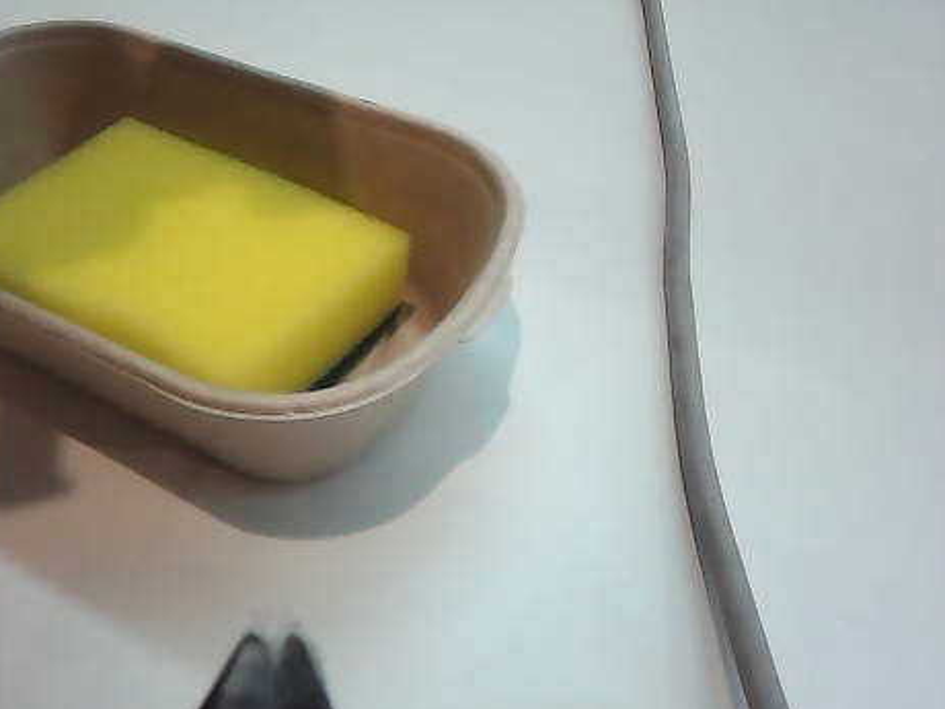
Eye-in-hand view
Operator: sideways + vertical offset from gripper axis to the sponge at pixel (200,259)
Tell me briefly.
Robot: Move the gripper 34 mm left and 38 mm down.
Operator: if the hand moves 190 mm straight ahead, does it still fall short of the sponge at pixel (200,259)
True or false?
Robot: false
